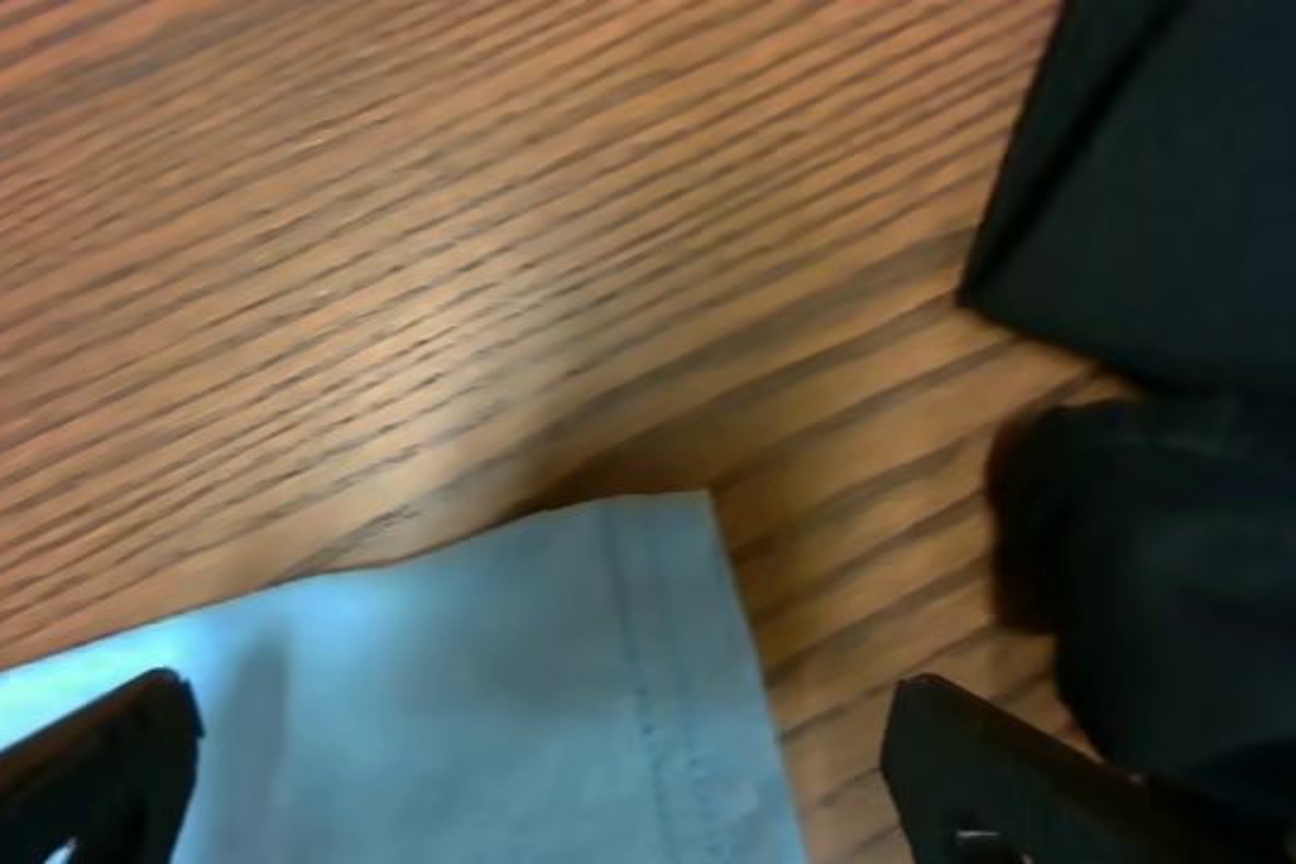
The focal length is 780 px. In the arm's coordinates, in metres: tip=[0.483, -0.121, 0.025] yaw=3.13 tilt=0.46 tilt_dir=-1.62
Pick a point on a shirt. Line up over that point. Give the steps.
Shirt: pixel (498, 649)
Spot straight below the gripper: (536, 651)
Gap right in the image ≈ -0.006 m
Gap up in the image ≈ 0.000 m
Image right, in the arm's axes = (cos(yaw), sin(yaw)) = (cos(3.13), sin(3.13)) = (-1.000, 0.012)
Image up, in the arm's axes = (-sin(yaw), cos(yaw)) = (-0.012, -1.000)
Move = gap right × image right + gap up × image up = -0.006 × (-1.000, 0.012) + 0.000 × (-0.012, -1.000) = (0.006, 0.000) m
New position = tip + move = (0.483, -0.121) + (0.006, 0.000) = (0.489, -0.121) m
Length of the move = √(0.006² + 0.000²) = 0.006 m
Lined up before the move (within 0.02 m)? 0.006 < 0.02, so yes
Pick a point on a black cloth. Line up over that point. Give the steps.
Black cloth: pixel (1170, 361)
Spot straight below the gripper: (536, 651)
Gap right in the image ≈ 0.092 m
Gap up in the image ≈ 0.045 m
Image right, in the arm's axes = (cos(yaw), sin(yaw)) = (cos(3.13), sin(3.13)) = (-1.000, 0.012)
Image up, in the arm's axes = (-sin(yaw), cos(yaw)) = (-0.012, -1.000)
Move = gap right × image right + gap up × image up = 0.092 × (-1.000, 0.012) + 0.045 × (-0.012, -1.000) = (-0.093, -0.044) m
New position = tip + move = (0.483, -0.121) + (-0.093, -0.044) = (0.390, -0.165) m
Length of the move = √((-0.093)² + (-0.044)²) = 0.103 m
Lined up before the move (within 0.02 m)? 0.103 ≥ 0.02, so no
